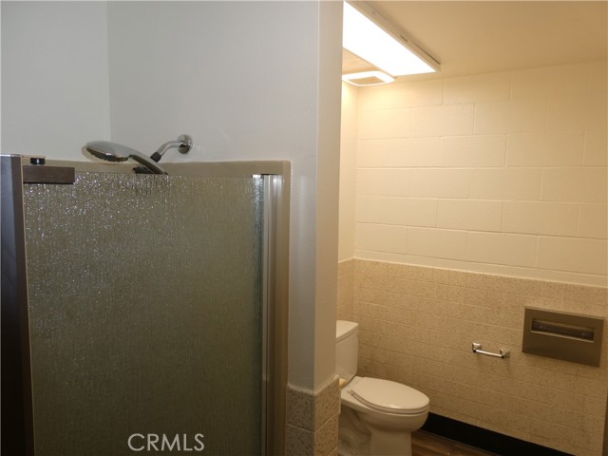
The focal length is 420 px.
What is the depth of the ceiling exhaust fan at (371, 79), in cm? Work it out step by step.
Edges: (343, 81), (391, 76)
Actual size: about 31.4 cm
Apparent size = sqrt((391 - 343)^2 + (81 - 76)^2) = 48 px
Depth = focal length * actual size / apparent size = 420 * 31.4 / 48 = 274.8 cm
